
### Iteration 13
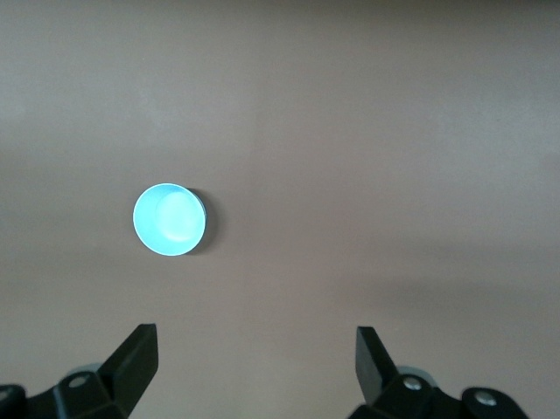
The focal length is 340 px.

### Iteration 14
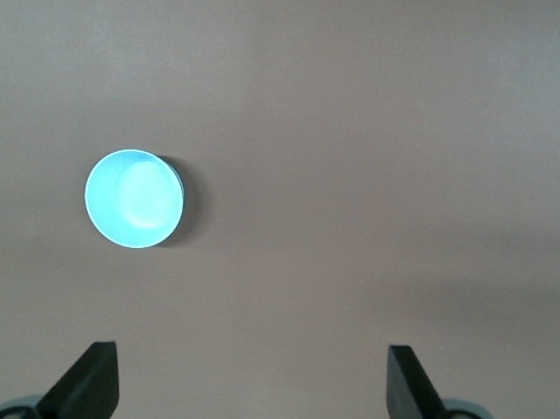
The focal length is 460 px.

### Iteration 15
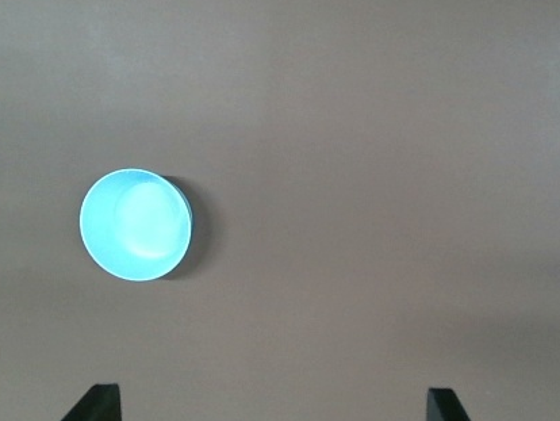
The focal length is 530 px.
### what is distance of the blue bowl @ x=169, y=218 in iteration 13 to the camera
58.0 cm.

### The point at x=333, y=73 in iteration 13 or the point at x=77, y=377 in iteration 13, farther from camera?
I think the point at x=333, y=73 in iteration 13.

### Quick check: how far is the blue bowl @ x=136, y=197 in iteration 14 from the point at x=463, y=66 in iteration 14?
Around 42.7 cm.

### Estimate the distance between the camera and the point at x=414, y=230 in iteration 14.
Its depth is about 56.5 cm.

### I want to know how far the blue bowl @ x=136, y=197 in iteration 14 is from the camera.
Close to 58.2 cm.

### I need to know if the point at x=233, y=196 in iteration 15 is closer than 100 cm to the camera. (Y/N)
Y

